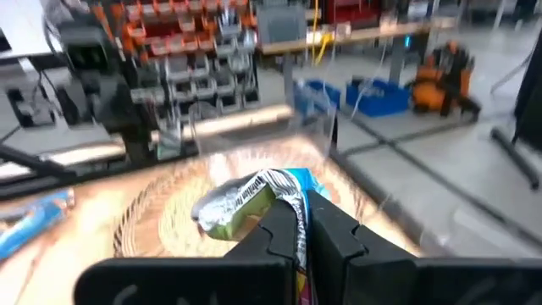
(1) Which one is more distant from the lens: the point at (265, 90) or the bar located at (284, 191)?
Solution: My answer is the point at (265, 90).
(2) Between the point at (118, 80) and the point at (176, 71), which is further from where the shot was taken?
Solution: Farther: the point at (176, 71)
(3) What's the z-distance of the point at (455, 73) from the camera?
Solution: It's roughly 2.34 m from the lens.
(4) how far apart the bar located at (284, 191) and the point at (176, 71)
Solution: Best guess: 2.39 m.
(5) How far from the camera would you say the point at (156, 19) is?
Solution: It's about 2.08 m away.
